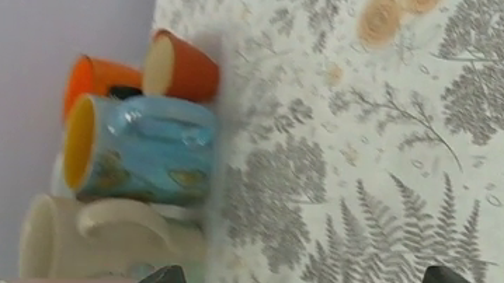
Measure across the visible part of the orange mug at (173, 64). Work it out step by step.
Actual size ≈ 6.9 cm
Opposite edges: (144, 60), (218, 71)
Apparent size = √((218 − 144)² + (71 − 60)²) = 75 px
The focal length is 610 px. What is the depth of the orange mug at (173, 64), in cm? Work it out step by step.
Depth = focal length × actual size ÷ apparent size = 610 × 6.9 ÷ 75 = 56.1 cm
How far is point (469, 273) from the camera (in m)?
0.336
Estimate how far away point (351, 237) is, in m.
0.412
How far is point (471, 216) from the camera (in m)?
0.338
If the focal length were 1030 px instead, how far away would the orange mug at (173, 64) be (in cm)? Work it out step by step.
Depth = focal length × actual size ÷ apparent size = 1030 × 6.9 ÷ 75 = 94.8 cm
